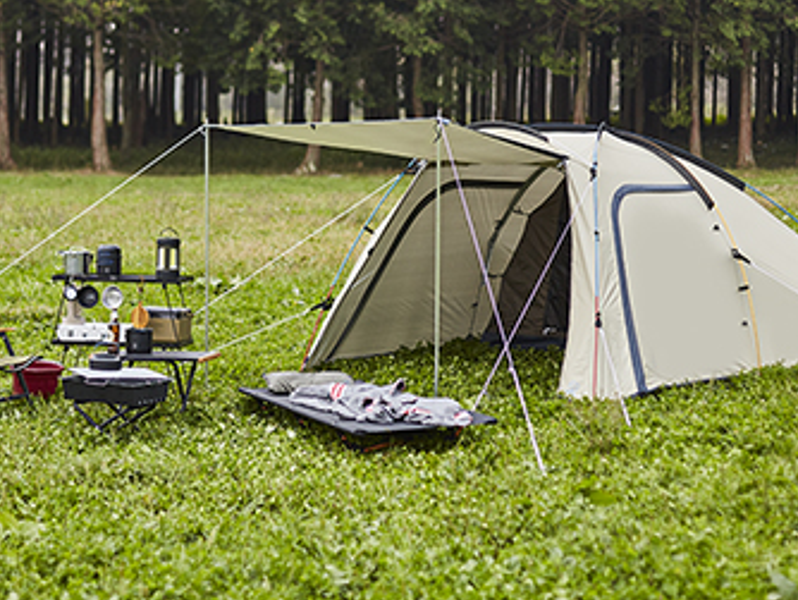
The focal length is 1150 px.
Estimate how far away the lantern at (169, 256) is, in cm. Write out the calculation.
Edge pixels: (168, 235), (167, 282)
Actual size ≈ 34.3 cm
Size in the image = √((168 - 167)² + (282 - 235)²) = 47 px
Distance = focal length · actual size / size in the image = 1150 · 34.3 / 47 = 839.3 cm
